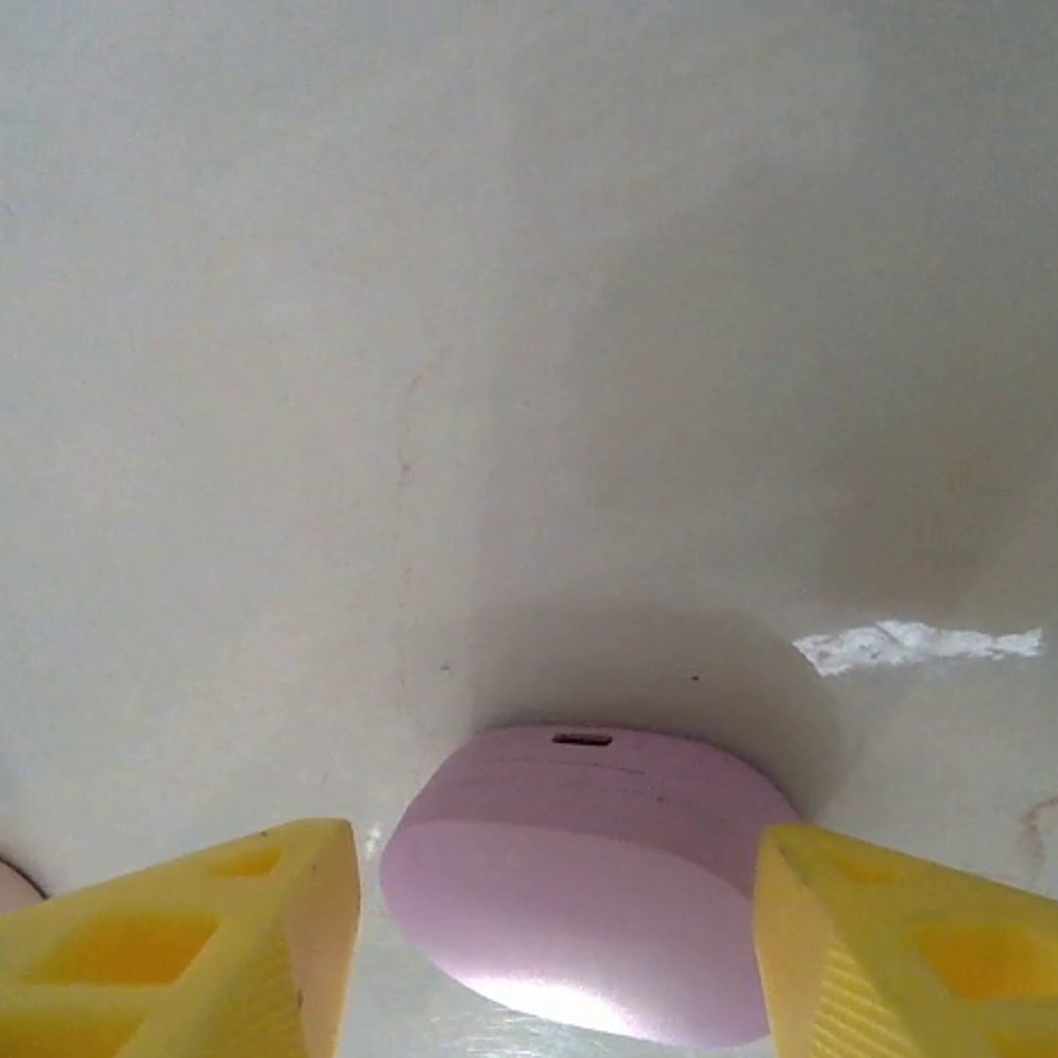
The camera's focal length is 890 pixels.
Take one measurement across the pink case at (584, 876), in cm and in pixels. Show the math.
True size ≈ 4.1 cm
Edge pixels: (564, 1021), (605, 727)
Size in pixels = √((605 - 564)² + (1021 - 727)²) = 297 px
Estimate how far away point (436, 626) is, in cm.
13.2
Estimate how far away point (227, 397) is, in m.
0.124
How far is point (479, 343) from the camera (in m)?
0.106
